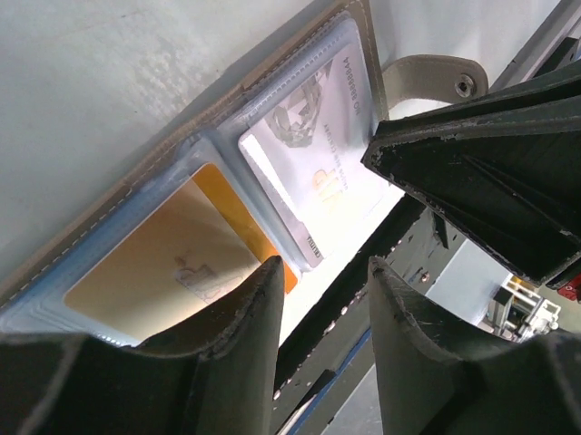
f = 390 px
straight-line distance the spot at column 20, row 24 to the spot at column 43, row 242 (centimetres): 5.2
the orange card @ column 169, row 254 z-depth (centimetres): 12.3
